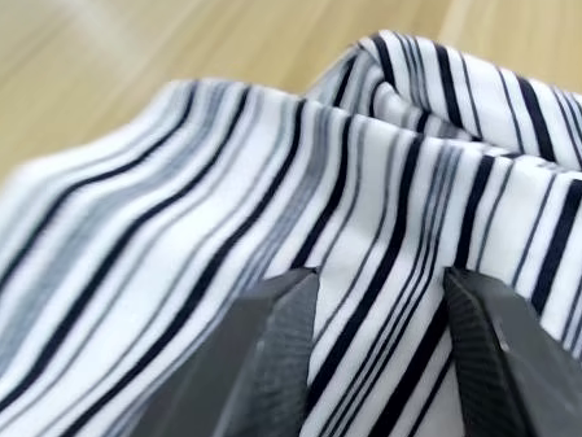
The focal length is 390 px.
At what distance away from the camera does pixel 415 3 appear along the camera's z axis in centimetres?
19.4

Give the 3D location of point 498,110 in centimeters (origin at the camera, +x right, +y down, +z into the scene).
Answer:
(6.7, -3.5, 12.3)

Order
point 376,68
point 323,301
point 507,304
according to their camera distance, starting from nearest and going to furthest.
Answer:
1. point 507,304
2. point 323,301
3. point 376,68

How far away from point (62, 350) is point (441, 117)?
0.134 meters

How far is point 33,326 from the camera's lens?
0.400 feet

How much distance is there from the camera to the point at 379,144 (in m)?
0.120

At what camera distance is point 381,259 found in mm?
109

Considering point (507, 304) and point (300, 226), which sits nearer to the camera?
point (507, 304)

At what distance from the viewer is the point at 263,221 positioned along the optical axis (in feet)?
0.411

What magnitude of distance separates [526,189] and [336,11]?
14.8 centimetres

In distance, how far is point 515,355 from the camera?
5.6 centimetres

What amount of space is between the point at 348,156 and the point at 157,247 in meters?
0.065

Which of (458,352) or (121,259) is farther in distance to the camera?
(121,259)

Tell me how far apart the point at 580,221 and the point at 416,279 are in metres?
0.045

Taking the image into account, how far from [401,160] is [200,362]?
0.269ft

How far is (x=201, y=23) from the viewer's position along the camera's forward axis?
9.01 inches

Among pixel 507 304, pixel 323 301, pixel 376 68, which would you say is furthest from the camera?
pixel 376 68

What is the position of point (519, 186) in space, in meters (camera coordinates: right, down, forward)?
(0.062, -0.009, 0.102)

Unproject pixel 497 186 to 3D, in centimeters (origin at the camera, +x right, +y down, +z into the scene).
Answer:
(5.7, -0.9, 10.3)

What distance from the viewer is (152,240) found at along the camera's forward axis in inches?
5.01

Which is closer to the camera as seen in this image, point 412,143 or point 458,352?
point 458,352

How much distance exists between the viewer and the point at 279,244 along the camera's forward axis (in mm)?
119

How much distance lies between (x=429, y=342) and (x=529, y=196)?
0.158ft
